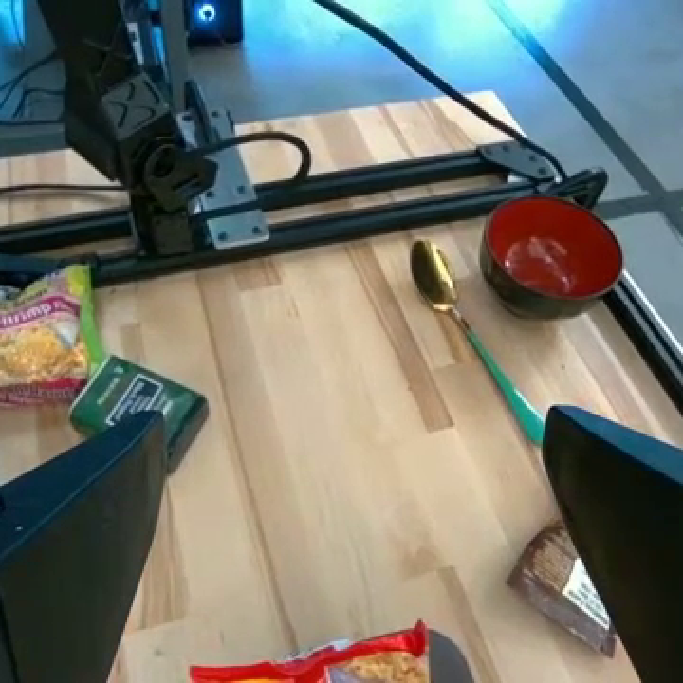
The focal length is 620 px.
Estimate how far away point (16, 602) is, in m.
0.062
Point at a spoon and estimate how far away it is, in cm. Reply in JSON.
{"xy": [431, 266], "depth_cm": 53.8}
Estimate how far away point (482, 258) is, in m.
0.518
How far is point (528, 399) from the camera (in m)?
0.496
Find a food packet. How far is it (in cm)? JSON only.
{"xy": [14, 351], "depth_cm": 43.7}
